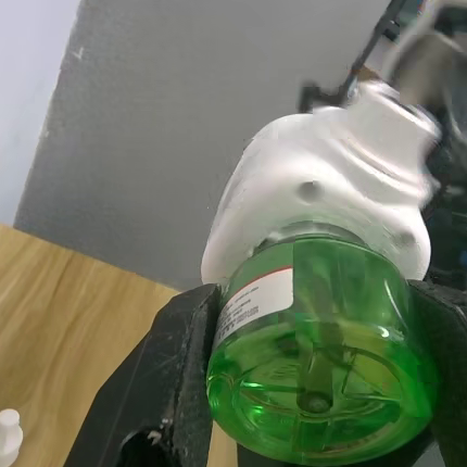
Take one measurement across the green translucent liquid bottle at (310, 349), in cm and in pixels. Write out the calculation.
Physical span ≈ 3.7 cm
Opposite edges: (213, 349), (424, 349)
Span in pixels = 424 − 213 = 211 px
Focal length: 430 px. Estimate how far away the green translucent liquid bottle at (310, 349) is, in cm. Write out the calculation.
Depth = focal length × physical span / span in pixels = 430 × 3.7 / 211 = 7.5 cm
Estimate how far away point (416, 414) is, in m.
0.08
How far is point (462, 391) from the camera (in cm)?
6.9
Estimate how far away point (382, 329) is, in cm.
7.3
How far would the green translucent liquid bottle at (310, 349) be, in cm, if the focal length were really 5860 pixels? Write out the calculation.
Depth = focal length × physical span / span in pixels = 5860 × 3.7 / 211 = 102.8 cm
